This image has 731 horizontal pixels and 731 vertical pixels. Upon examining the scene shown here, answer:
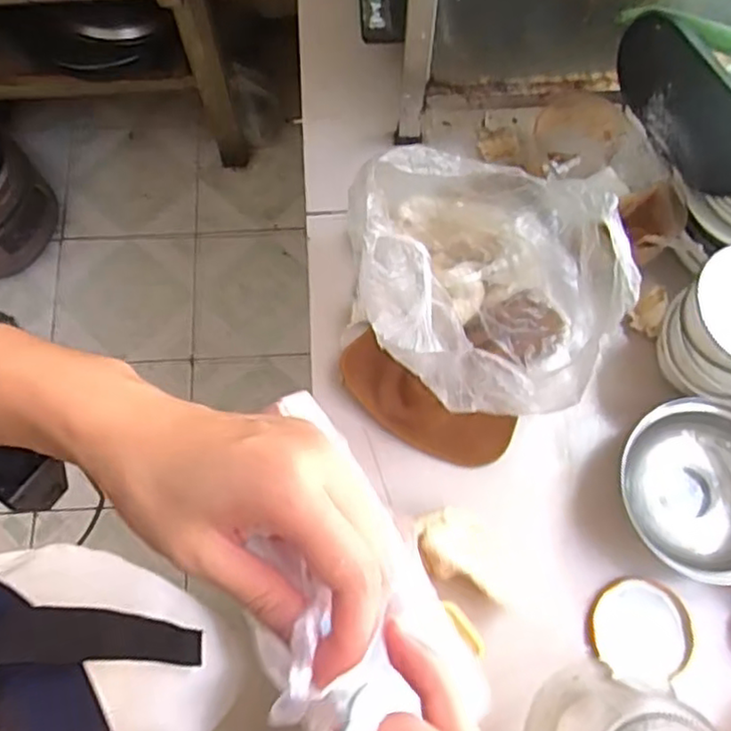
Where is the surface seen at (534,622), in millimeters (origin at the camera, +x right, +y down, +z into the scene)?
(146, 221, 578)

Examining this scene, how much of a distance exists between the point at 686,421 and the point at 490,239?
9.30 inches

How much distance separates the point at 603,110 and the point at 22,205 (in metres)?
1.105

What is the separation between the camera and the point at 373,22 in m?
0.617

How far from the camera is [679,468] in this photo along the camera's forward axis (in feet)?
1.931

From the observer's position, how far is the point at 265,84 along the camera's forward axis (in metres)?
1.394

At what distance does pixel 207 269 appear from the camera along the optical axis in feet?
4.555

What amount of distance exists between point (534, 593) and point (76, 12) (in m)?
1.112

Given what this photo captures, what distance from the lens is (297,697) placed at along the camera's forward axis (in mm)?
224

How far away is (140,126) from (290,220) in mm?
420

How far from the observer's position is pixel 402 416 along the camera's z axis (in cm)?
61.1

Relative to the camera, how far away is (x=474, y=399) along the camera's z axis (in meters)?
0.535

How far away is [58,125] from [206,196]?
38.7 centimetres

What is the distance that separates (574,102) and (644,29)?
86mm

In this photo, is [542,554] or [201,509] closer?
[201,509]

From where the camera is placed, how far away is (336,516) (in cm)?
24.1

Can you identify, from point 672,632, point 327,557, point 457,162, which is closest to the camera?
point 327,557

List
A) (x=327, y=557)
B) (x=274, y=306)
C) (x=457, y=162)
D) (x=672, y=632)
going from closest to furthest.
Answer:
(x=327, y=557)
(x=457, y=162)
(x=672, y=632)
(x=274, y=306)

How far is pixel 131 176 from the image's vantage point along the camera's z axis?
4.745ft

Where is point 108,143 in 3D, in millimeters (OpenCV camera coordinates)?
(-569, -492, 1485)

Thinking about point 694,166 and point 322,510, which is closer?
point 322,510

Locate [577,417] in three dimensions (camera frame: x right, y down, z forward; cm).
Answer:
(19.6, 4.8, 61.7)

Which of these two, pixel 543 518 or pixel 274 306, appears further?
pixel 274 306
